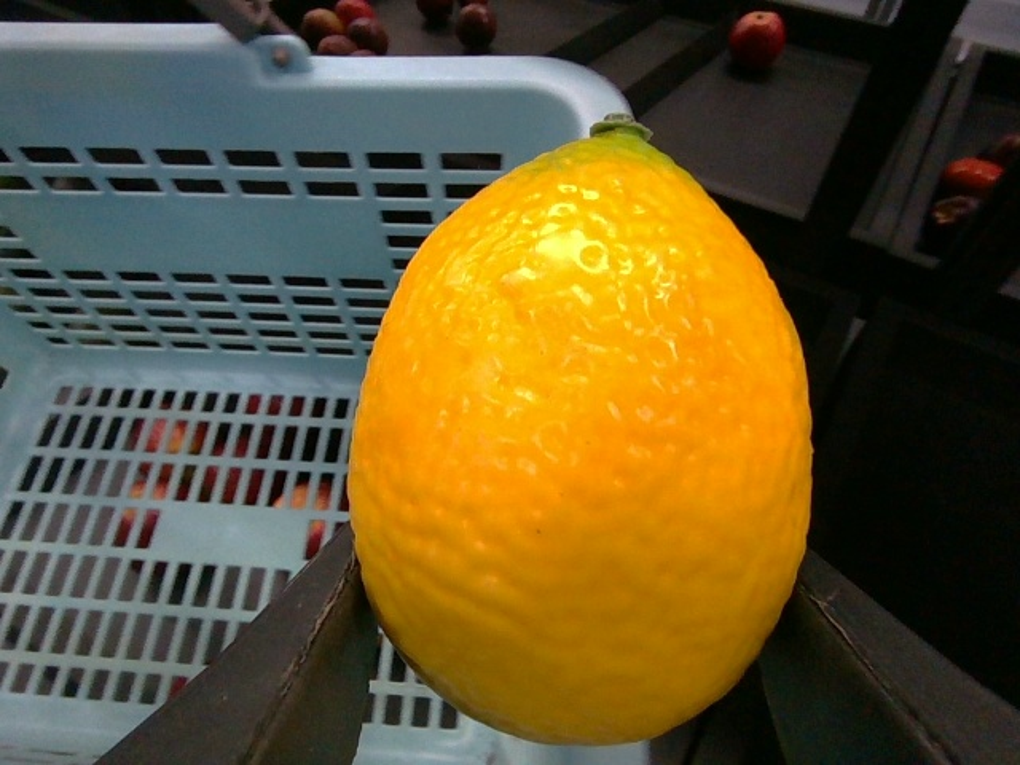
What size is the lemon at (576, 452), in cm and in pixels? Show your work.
True size ≈ 6.8 cm
Opposite edges: (453, 215), (707, 705)
Size in the image = √((707 − 453)² + (705 − 215)²) = 552 px
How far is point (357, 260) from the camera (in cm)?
29.5
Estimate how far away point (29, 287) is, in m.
0.34
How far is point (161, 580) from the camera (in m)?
0.34
